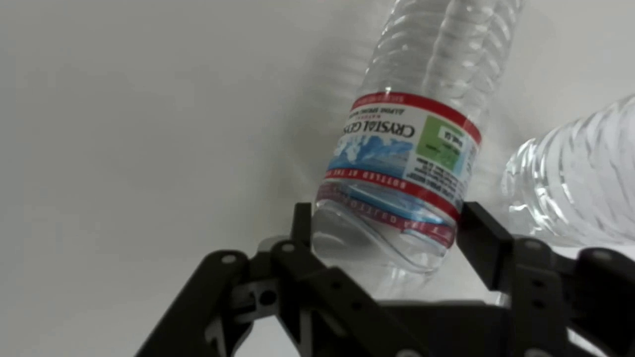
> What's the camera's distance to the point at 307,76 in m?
0.215 m
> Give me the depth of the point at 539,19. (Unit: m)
0.250 m
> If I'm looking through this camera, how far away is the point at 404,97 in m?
0.153 m
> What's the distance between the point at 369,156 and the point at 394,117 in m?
0.021 m
